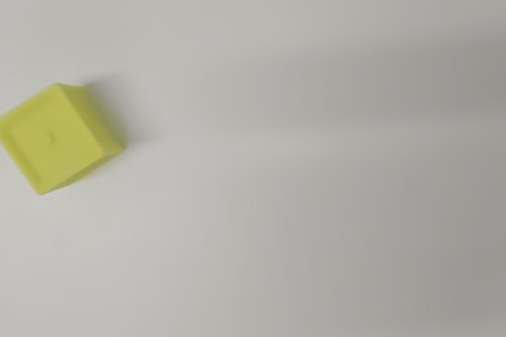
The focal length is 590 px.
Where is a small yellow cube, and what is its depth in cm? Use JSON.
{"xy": [56, 137], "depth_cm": 39.5}
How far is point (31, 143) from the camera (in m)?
0.40
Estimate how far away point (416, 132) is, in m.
0.45
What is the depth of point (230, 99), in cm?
44.1
